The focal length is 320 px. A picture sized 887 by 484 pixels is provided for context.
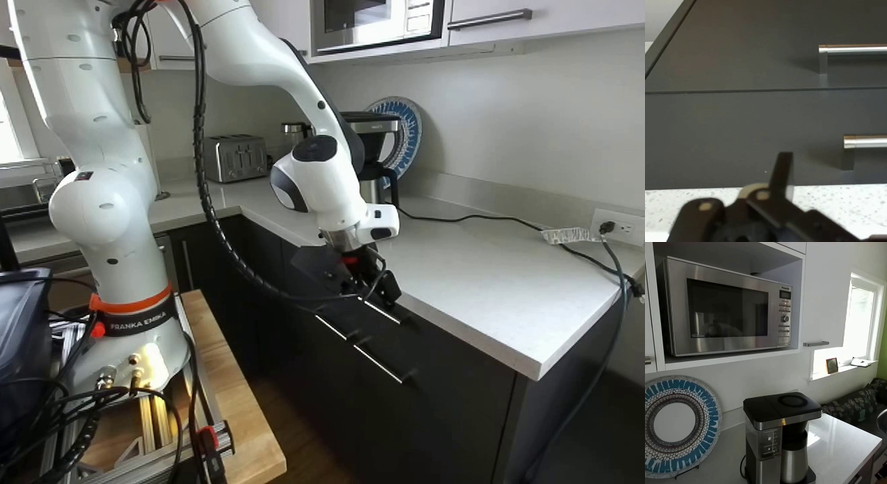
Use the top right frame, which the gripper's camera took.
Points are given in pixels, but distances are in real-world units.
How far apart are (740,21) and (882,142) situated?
350 mm

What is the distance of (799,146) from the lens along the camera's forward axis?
334 mm

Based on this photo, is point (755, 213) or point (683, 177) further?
point (683, 177)

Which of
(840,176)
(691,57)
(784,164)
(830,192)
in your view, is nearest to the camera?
(784,164)

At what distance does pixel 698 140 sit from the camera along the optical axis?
1.181 ft

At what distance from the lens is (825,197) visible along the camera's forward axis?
0.767 feet

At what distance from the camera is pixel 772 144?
342 millimetres

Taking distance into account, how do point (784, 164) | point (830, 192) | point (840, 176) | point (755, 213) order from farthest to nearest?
point (840, 176) → point (830, 192) → point (784, 164) → point (755, 213)

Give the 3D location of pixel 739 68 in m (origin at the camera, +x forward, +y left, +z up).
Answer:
(0.448, 0.036, 0.072)

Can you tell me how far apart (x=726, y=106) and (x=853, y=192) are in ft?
0.681

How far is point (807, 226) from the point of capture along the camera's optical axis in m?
0.089

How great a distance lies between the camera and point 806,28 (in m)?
0.509

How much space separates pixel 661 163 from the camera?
344 millimetres

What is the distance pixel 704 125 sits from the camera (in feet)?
1.231

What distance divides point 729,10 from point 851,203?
1.490 ft

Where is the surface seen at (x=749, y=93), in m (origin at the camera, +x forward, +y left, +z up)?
(0.408, 0.019, 0.035)

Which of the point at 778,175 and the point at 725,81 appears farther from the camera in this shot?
the point at 725,81

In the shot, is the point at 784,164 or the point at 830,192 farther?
the point at 830,192

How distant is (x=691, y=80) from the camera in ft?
1.435

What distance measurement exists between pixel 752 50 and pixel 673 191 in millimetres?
277

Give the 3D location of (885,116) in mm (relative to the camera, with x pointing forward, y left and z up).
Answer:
(347, -136, 5)

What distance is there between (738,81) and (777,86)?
0.174 ft

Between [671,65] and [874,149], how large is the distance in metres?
0.308
